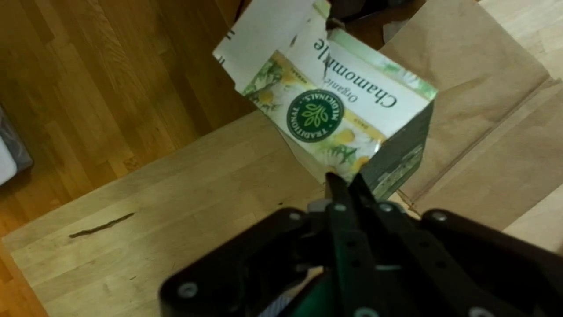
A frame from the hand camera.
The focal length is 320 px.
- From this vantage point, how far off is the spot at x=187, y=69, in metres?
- Roughly 1.234 m from the viewpoint.
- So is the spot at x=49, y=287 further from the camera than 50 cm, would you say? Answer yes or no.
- no
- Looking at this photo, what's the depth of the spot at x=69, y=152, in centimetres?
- It's roughly 134.3 cm from the lens.
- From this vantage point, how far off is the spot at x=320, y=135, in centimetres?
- Somewhere near 16.7 cm.
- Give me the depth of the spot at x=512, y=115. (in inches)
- Somewhere near 11.6 in.
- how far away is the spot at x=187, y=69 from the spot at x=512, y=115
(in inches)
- Close to 45.0 in.
